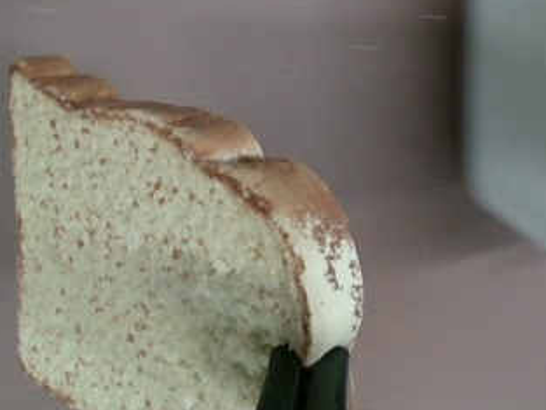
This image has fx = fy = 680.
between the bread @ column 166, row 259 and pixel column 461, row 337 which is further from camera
Looks like pixel column 461, row 337.
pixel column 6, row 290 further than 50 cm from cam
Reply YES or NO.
NO
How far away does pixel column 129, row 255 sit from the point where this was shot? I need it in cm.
The depth is 19 cm.
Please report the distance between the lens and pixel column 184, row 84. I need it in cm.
Around 37 cm.
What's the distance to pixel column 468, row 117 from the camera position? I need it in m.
Depth: 0.41 m.
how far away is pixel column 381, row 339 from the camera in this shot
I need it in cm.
Estimated at 49 cm.
